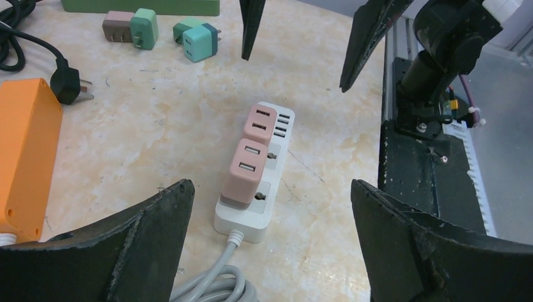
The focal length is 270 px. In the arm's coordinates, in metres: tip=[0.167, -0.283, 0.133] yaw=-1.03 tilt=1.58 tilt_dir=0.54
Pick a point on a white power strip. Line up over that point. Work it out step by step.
White power strip: pixel (249, 220)
Going straight down, the gripper lands at: (255, 261)
Offset right in the image ≈ -0.009 m
Offset up in the image ≈ 0.023 m
Image right, in the arm's axes = (cos(yaw), sin(yaw)) = (cos(-1.03), sin(-1.03)) = (0.515, -0.857)
Image up, in the arm's axes = (-sin(yaw), cos(yaw)) = (0.857, 0.515)
Move = offset right * image right + offset up * image up = -0.009 * (0.515, -0.857) + 0.023 * (0.857, 0.515) = (0.015, 0.020) m
New position = tip + move = (0.167, -0.283) + (0.015, 0.020) = (0.182, -0.263) m
Length of the move = sqrt(0.015^2 + 0.020^2) = 0.025 m
Already lined up (within 0.02 m)? 0.025 >= 0.02, so no
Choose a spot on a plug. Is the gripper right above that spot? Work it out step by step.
Plug: pixel (71, 91)
Going straight down, the gripper lands at: (255, 261)
Offset right in the image ≈ -0.213 m
Offset up in the image ≈ 0.160 m
Image right, in the arm's axes = (cos(yaw), sin(yaw)) = (cos(-1.03), sin(-1.03)) = (0.515, -0.857)
Image up, in the arm's axes = (-sin(yaw), cos(yaw)) = (0.857, 0.515)
Move = offset right * image right + offset up * image up = -0.213 * (0.515, -0.857) + 0.160 * (0.857, 0.515) = (0.027, 0.265) m
New position = tip + move = (0.167, -0.283) + (0.027, 0.265) = (0.194, -0.018) m
Length of the move = sqrt(0.027^2 + 0.265^2) = 0.266 m
Lined up (within 0.02 m)? 0.266 >= 0.02, so no
